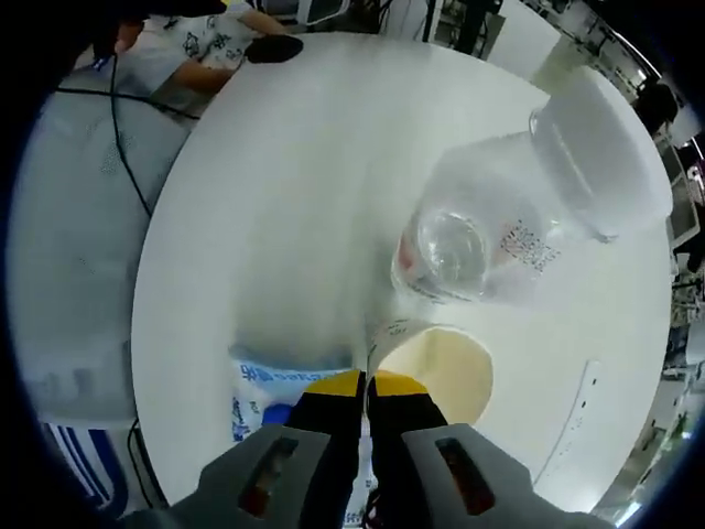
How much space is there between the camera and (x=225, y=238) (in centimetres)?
18.8

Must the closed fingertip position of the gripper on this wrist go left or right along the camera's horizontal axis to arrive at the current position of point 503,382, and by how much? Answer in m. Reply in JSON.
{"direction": "right", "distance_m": 0.121}

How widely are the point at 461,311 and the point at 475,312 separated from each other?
0.014 meters

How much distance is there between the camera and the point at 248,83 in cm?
22.1

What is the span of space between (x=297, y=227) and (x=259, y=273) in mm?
51

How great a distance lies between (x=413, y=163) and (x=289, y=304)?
16.8cm

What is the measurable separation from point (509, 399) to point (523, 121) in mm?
342

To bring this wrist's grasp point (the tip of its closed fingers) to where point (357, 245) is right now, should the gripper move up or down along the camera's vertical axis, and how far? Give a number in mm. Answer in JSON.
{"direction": "up", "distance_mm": 74}

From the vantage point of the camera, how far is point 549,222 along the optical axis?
0.635 feet

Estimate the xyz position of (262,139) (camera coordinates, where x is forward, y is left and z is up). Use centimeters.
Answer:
(20.4, 10.6, 13.8)

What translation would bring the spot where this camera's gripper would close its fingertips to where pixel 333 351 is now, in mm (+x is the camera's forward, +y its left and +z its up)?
(48, 35, -10)

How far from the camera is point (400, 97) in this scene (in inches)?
8.39

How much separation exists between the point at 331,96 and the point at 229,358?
0.293 meters

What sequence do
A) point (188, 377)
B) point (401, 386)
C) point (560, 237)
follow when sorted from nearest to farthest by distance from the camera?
point (401, 386) → point (188, 377) → point (560, 237)

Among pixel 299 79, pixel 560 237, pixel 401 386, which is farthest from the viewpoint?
pixel 299 79

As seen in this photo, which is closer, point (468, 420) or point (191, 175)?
point (468, 420)

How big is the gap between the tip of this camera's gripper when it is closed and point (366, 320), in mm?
55

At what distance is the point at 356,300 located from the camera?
0.597 feet

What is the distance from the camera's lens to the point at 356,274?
185 millimetres

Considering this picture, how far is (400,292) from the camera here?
0.181m

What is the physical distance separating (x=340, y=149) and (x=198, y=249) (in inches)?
6.67

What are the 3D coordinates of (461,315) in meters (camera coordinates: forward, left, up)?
(0.180, -0.082, -0.039)

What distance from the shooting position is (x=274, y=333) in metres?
0.177

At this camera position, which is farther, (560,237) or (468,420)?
(560,237)

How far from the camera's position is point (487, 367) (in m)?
0.095

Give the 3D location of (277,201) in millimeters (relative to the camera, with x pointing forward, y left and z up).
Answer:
(193, 77, 61)
